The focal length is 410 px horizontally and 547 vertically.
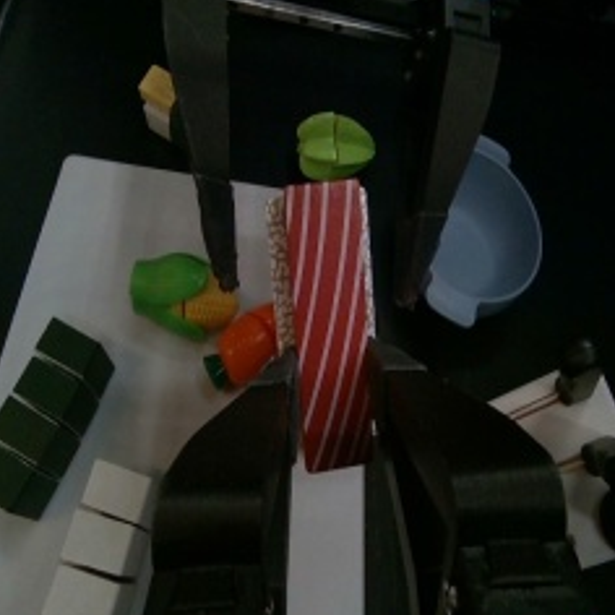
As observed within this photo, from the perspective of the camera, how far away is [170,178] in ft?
1.28

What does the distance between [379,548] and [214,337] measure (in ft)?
0.57

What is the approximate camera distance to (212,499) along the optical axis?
0.07m

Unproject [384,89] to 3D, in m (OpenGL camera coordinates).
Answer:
(0.090, 0.190, -0.476)

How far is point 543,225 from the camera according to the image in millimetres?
429

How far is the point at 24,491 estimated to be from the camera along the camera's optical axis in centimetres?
25.2

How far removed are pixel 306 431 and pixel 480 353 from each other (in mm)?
279

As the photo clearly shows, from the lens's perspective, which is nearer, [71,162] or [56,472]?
[56,472]

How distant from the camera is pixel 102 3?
0.47m

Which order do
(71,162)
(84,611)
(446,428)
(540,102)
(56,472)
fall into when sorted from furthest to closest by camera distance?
(540,102), (71,162), (56,472), (84,611), (446,428)

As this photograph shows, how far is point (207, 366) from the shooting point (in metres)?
0.30

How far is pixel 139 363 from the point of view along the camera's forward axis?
0.32 metres

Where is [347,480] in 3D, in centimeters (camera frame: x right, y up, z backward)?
(3.1, -9.9, -30.9)

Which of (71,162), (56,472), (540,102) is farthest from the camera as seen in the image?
(540,102)

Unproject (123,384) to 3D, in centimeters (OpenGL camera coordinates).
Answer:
(-14.1, -4.4, -31.4)

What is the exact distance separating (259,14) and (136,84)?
0.532 feet

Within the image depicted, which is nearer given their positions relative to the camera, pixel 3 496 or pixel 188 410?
pixel 3 496

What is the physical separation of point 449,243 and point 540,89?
10.54 inches

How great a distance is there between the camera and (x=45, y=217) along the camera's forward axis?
0.36 metres

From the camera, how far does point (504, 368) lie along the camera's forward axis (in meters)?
0.36

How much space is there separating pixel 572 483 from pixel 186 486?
0.20 m

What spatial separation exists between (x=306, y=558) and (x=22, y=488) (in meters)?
0.18
